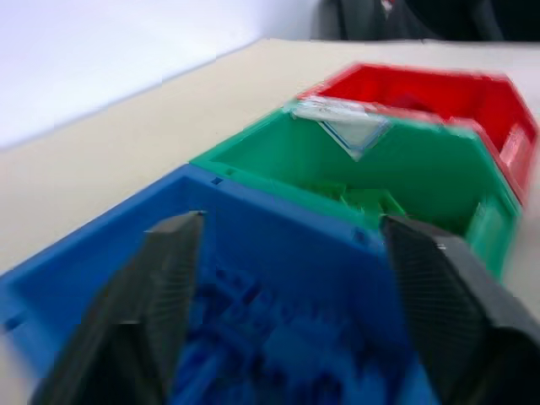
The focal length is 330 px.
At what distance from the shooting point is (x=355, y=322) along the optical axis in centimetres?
17.4

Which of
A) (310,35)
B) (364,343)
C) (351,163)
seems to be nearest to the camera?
(364,343)

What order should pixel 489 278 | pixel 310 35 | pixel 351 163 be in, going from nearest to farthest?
pixel 489 278 → pixel 351 163 → pixel 310 35

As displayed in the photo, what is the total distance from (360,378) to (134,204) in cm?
14.9

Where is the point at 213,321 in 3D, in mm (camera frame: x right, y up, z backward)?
(-33, -69, -194)

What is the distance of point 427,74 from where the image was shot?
0.32 m

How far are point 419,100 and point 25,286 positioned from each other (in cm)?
35.3

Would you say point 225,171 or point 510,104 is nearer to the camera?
point 225,171

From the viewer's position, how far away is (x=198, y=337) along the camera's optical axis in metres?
0.19

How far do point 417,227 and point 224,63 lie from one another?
2.504 feet

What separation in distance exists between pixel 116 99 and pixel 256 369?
0.52m

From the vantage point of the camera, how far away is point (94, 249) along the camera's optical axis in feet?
0.58

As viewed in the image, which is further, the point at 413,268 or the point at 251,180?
the point at 251,180

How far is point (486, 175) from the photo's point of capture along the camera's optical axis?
0.696 feet

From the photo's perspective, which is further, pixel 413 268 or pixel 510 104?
pixel 510 104

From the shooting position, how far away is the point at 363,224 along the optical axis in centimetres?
15.5

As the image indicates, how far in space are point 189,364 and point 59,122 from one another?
1.543ft

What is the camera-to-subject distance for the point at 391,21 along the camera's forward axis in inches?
36.05

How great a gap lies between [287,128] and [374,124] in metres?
0.07

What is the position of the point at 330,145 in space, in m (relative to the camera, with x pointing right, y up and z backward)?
(0.050, 0.048, -0.272)

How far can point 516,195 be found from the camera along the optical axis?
0.21 m

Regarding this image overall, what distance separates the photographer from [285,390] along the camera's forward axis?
0.16m

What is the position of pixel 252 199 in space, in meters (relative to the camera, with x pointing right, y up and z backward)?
(-0.009, 0.002, -0.184)
